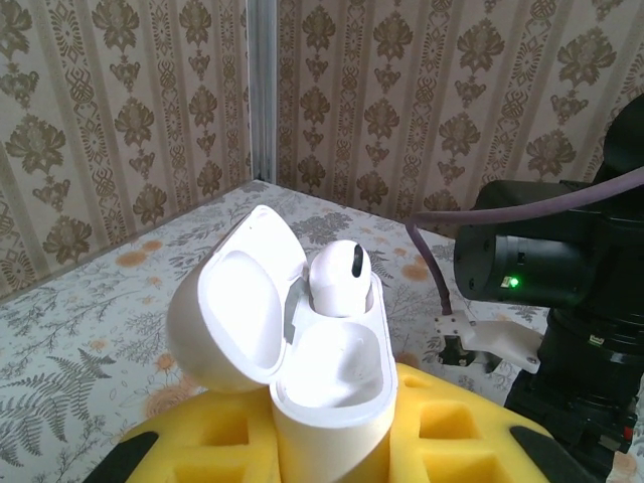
depth to the spot at pixel (545, 74) - 55.9 centimetres.
nearest to cam (the spot at pixel (540, 46)|the spot at pixel (8, 205)) - The spot at pixel (8, 205).
sensor-to-spot at pixel (287, 408) distance - 5.9 centimetres.
camera depth of the spot at pixel (137, 243) - 59.6 centimetres.
camera depth of the spot at pixel (87, 48) - 49.8 centimetres.
